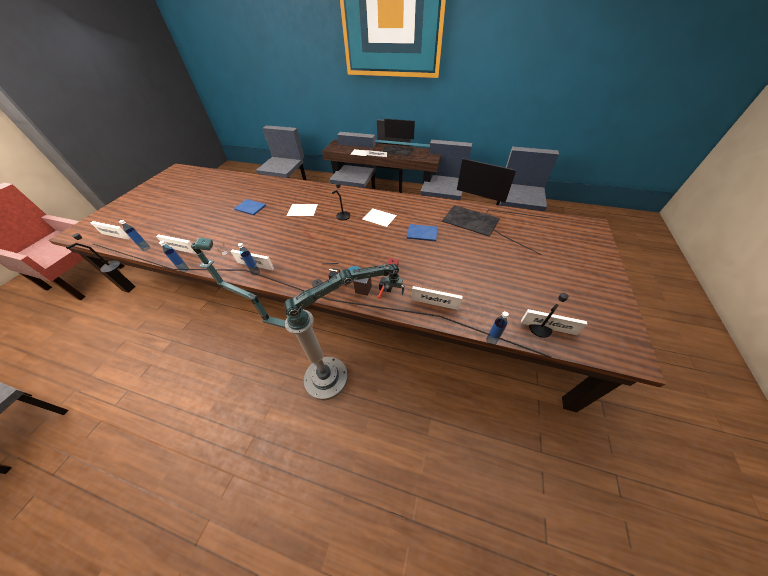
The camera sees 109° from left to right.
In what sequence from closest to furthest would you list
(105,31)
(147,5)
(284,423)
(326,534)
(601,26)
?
(326,534), (284,423), (601,26), (105,31), (147,5)

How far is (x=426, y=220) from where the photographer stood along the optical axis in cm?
262.5

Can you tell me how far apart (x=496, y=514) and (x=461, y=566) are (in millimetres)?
364

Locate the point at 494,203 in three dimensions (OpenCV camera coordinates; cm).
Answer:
(165.6, -126.6, 413.4)

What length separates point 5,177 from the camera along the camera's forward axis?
10.525 ft

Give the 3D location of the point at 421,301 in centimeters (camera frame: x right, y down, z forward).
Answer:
(27.0, 9.7, 198.4)

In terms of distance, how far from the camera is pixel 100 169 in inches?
140.08

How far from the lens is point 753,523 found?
174.3 cm

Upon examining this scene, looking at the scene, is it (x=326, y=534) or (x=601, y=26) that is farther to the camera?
(x=601, y=26)

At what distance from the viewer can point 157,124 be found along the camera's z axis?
4084 millimetres

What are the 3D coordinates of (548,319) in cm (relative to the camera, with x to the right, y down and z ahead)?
(102.7, 19.7, 172.2)

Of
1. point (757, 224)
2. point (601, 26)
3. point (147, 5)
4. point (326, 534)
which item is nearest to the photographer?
point (326, 534)

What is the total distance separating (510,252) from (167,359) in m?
3.281

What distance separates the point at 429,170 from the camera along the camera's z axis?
3.558m

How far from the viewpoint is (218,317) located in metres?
2.928

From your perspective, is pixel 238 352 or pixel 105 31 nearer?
pixel 238 352

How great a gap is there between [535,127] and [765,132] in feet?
6.654

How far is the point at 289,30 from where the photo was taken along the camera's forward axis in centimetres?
358.3

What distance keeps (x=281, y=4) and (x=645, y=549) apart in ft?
20.006

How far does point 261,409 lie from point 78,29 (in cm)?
470.8

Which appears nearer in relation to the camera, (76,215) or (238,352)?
(238,352)

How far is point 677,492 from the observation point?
1.855 metres

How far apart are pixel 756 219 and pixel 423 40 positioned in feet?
12.448
